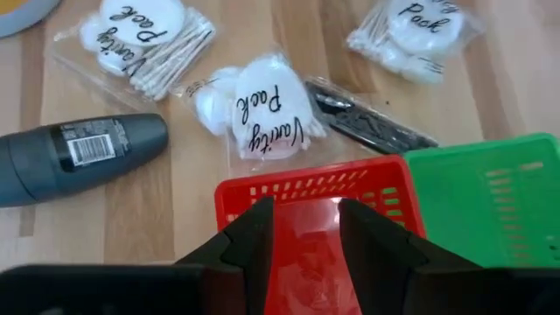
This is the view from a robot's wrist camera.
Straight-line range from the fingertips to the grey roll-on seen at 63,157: 0.15 m.
